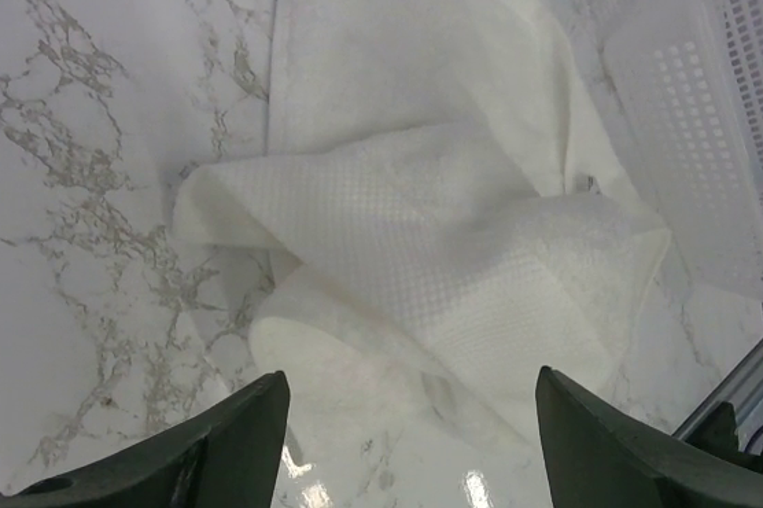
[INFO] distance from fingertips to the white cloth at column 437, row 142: 197 mm
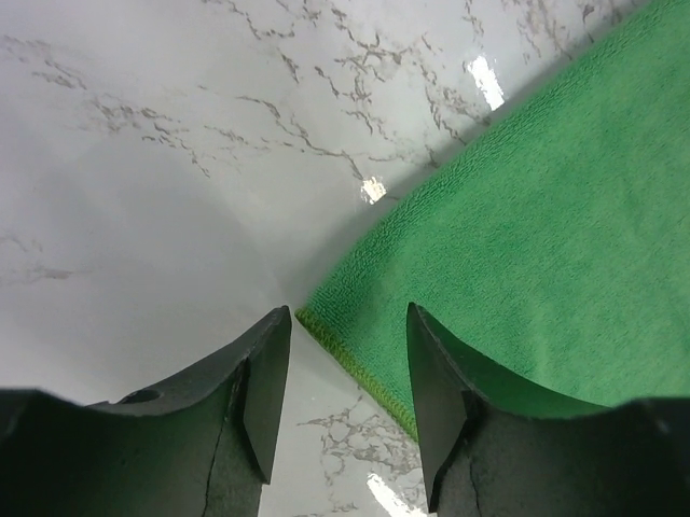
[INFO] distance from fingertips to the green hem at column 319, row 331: 17 mm
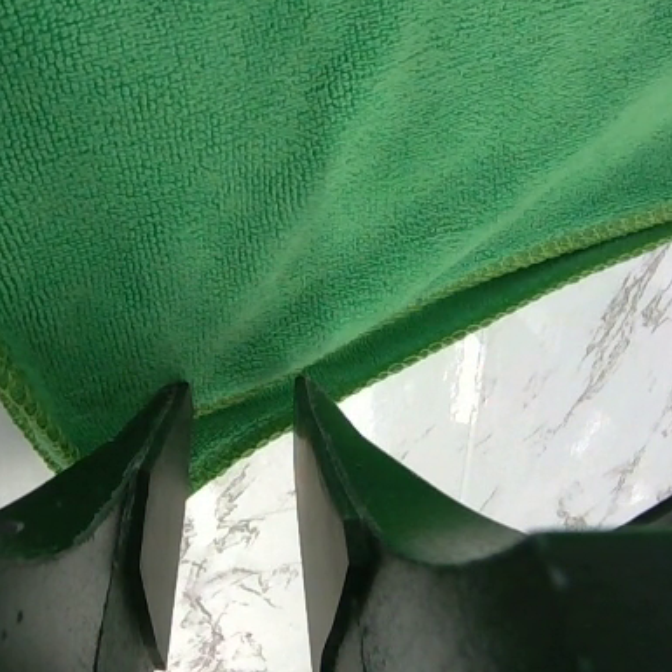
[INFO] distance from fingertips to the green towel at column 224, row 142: 56 mm
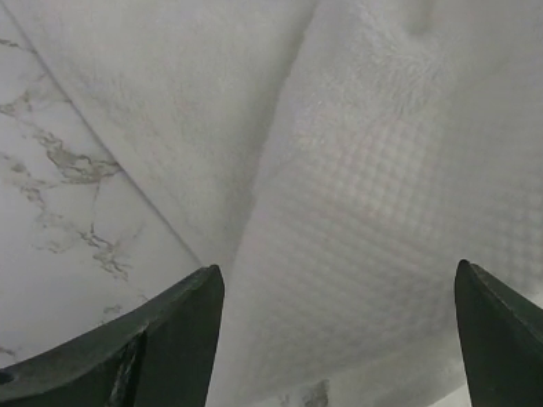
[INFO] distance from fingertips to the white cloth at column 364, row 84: 70 mm
